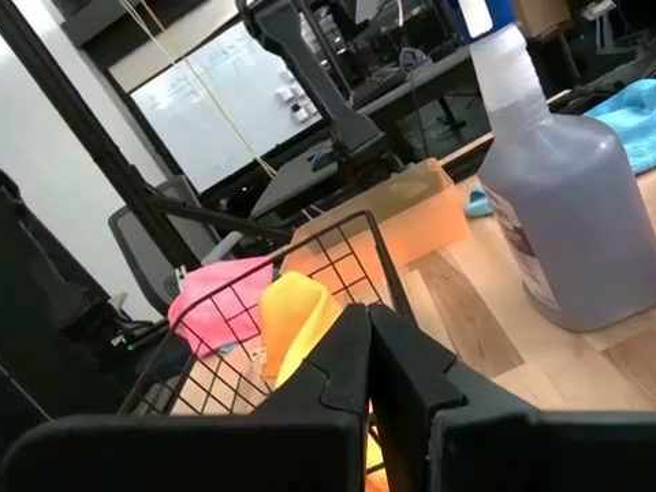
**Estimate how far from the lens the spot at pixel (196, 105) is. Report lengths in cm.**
351.2 cm

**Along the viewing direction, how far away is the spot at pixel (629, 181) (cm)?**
28.6 cm

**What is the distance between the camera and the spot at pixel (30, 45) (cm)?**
65.1 cm

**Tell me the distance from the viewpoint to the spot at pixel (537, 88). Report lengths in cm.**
30.1 cm

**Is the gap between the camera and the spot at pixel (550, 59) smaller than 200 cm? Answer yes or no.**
no

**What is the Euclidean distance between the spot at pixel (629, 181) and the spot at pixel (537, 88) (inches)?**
3.4 in

